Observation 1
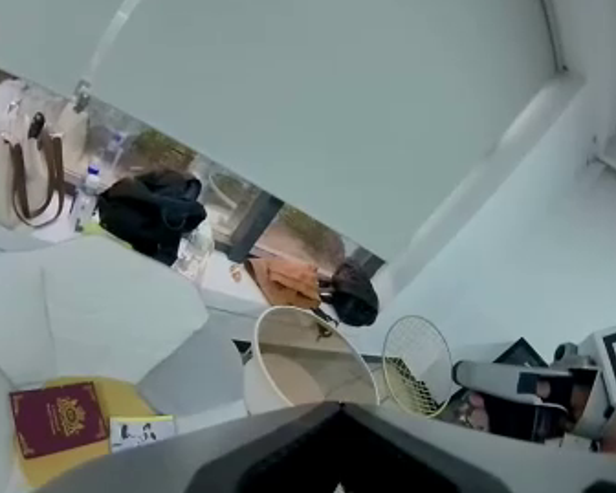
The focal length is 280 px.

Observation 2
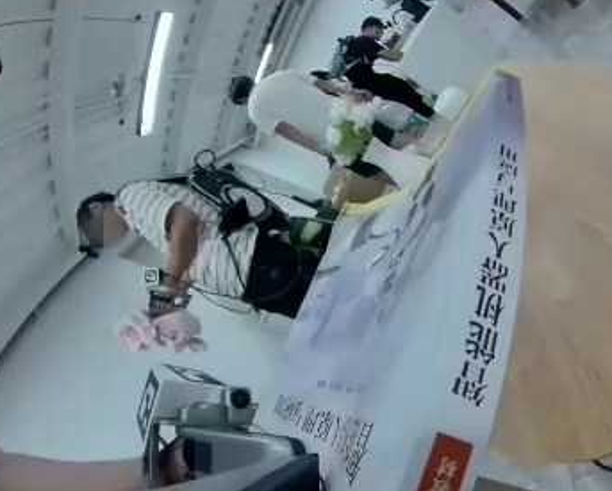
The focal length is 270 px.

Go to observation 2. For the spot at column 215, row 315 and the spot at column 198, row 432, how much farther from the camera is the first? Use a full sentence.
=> The distance from the camera to the spot at column 215, row 315 exceeds that to the spot at column 198, row 432 by 85.9 in.
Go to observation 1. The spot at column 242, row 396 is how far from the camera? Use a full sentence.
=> The camera is separated from the spot at column 242, row 396 by 31.2 in.
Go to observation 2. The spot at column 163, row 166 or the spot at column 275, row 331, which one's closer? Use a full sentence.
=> Between the spot at column 275, row 331 and the spot at column 163, row 166, the one closer to the camera is the spot at column 275, row 331.
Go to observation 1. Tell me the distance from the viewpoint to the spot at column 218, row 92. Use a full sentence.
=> The distance from the camera to the spot at column 218, row 92 is 33.7 in.
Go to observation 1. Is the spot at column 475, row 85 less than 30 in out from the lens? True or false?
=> false
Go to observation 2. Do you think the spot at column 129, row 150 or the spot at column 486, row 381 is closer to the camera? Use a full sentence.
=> Weighing the spot at column 129, row 150 against the spot at column 486, row 381 for camera distance, the nearer is the spot at column 486, row 381.
